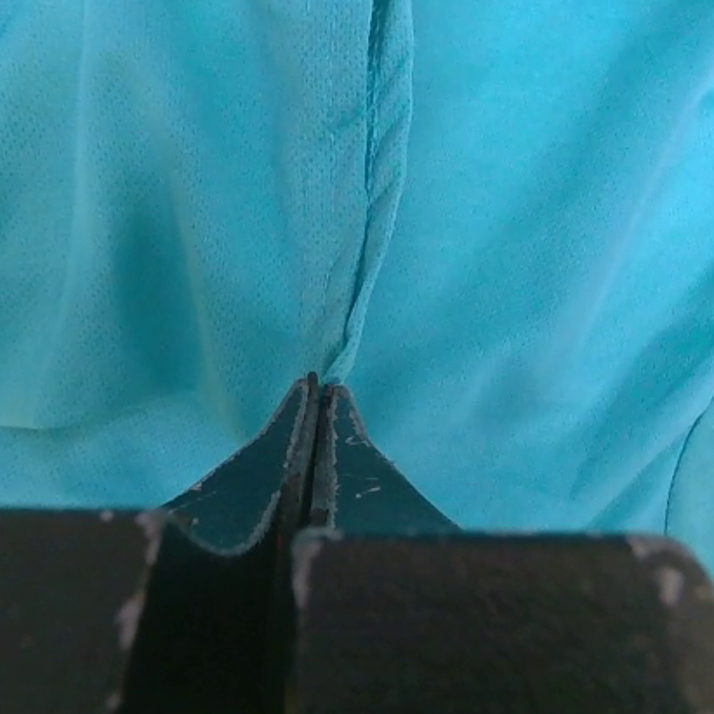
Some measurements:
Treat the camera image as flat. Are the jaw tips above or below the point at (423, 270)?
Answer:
Below
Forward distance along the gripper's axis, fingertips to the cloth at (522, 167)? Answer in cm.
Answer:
~7.9 cm
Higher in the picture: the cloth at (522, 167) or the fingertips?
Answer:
The cloth at (522, 167)
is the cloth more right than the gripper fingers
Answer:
Yes
